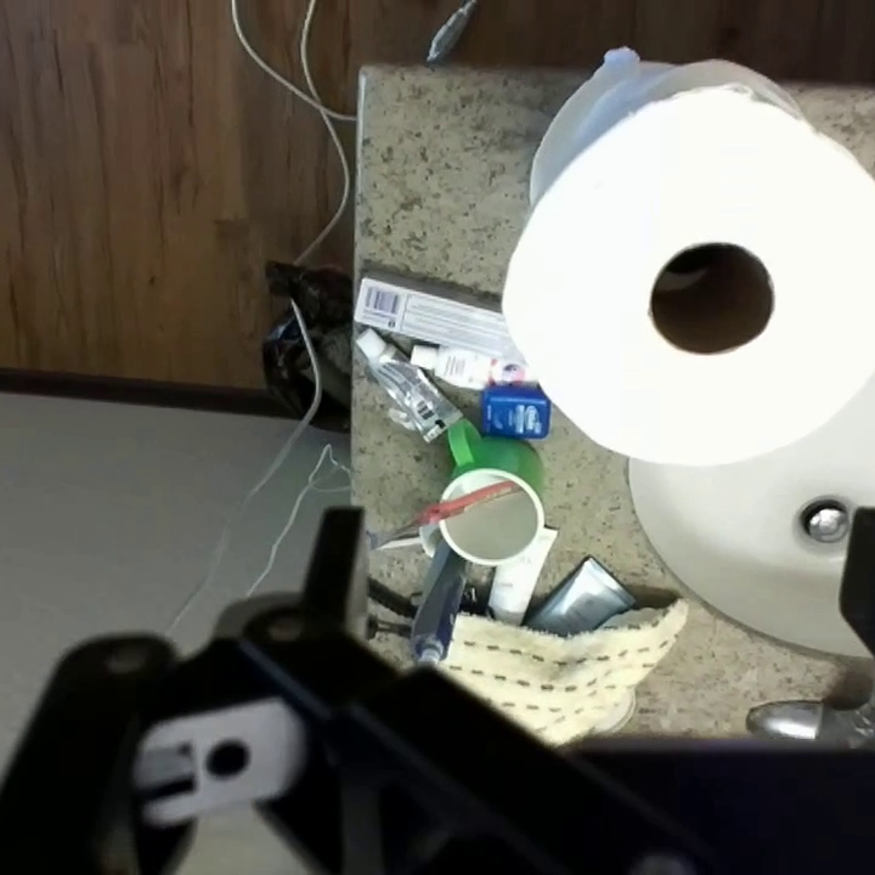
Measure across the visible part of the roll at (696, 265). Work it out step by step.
True span: about 12.6 cm
Edges: (564, 413), (816, 132)
Span in pixels = sqrt((816 - 564)^2 + (413 - 132)^2) = 377 px
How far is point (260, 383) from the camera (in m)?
1.627
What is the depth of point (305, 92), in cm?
144.6
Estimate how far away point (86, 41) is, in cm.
146.4
